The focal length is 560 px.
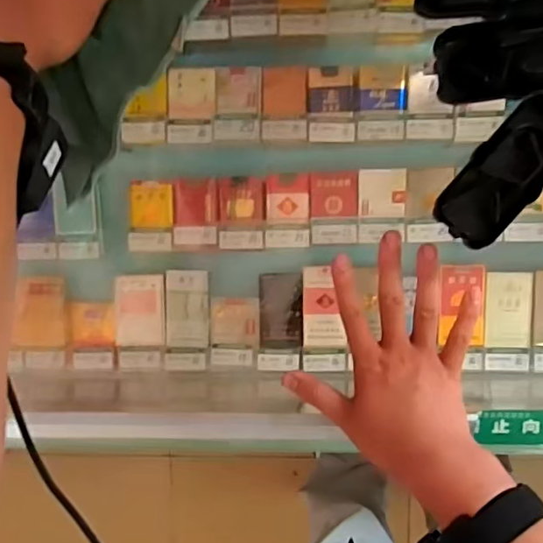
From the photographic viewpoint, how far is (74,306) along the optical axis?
0.73 meters

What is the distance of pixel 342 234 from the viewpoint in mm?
682

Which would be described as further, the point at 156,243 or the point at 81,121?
the point at 156,243

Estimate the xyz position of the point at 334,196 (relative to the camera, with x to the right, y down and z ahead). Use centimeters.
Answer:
(7.7, -8.9, 68.5)

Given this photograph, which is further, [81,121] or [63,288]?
[63,288]

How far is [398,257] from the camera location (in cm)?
42.3

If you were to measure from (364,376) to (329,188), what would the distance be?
0.33 meters

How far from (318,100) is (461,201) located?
0.32 m

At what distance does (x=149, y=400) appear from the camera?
2.351 feet

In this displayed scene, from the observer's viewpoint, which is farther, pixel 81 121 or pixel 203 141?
pixel 203 141

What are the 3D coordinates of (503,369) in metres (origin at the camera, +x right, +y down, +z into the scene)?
(0.289, 0.122, 0.683)

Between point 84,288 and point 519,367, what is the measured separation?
56.4cm

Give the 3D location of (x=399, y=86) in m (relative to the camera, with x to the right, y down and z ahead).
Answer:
(0.150, -0.213, 0.675)

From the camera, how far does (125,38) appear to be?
1.450 ft

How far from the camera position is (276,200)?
2.264 feet

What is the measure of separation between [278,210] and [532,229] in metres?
0.30

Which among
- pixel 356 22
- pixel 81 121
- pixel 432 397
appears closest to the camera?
pixel 432 397

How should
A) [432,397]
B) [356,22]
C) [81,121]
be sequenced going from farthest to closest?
[356,22] > [81,121] > [432,397]

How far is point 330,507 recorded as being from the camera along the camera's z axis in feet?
3.14

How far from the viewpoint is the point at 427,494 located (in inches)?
13.46

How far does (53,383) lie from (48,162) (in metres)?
0.42

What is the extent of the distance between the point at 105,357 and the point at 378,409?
1.456 ft

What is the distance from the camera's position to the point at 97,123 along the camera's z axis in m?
0.44
